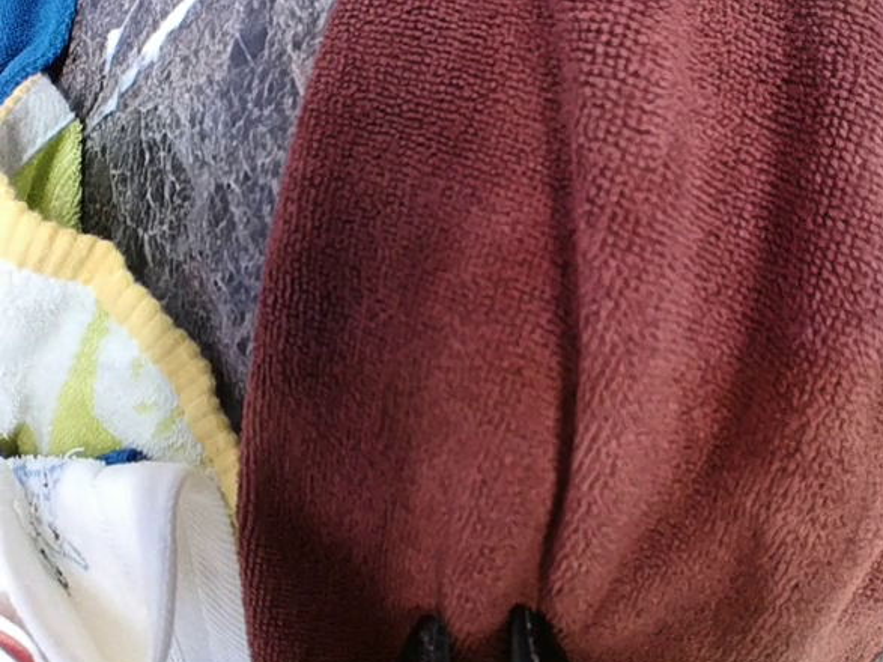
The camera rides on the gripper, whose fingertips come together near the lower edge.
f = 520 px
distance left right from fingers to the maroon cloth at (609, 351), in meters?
It's 0.017 m to the right.
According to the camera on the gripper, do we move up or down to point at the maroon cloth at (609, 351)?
Up, as the camera sees it.
